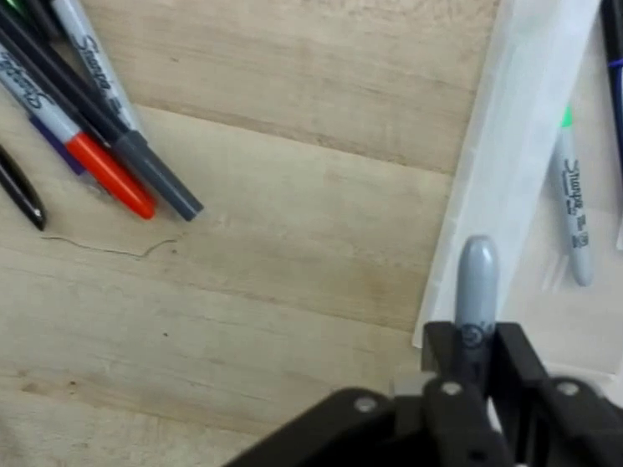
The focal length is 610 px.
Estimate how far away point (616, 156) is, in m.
0.306
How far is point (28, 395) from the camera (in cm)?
37.4
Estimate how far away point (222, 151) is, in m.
0.311
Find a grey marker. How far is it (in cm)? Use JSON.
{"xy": [478, 264], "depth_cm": 15.4}
